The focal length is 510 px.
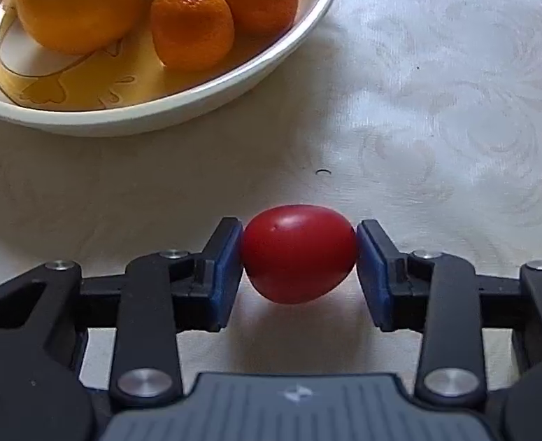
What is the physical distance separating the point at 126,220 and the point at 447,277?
0.124 m

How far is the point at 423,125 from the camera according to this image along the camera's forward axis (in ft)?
0.653

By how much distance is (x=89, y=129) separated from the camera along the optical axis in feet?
0.553

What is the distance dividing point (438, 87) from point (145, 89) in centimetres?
12.3

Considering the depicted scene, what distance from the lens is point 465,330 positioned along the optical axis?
0.241 ft

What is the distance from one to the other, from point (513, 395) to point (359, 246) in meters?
0.075

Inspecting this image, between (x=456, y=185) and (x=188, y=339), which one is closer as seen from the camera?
(x=188, y=339)

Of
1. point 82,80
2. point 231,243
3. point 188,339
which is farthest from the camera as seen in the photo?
point 82,80

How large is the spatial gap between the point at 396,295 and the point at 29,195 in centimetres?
14.8

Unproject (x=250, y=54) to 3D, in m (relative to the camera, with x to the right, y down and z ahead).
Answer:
(-0.008, -0.067, 0.204)

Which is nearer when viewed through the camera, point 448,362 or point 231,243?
point 448,362

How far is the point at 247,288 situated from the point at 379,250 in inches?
2.63

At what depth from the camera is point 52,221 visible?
0.182 meters

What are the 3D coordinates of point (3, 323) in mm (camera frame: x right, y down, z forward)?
(-47, 20, 83)

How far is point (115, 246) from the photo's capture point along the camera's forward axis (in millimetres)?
178

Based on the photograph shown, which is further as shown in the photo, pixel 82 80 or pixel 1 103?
pixel 82 80

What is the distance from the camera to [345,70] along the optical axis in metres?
0.213

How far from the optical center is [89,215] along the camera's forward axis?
0.603 ft

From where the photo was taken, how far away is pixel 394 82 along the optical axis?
8.29 inches

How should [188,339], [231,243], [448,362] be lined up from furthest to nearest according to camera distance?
[188,339] → [231,243] → [448,362]

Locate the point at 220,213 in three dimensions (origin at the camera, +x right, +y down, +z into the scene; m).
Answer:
(-0.018, -0.002, 0.184)

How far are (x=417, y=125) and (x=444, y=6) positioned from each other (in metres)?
0.080

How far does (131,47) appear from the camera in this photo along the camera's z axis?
21.4 cm
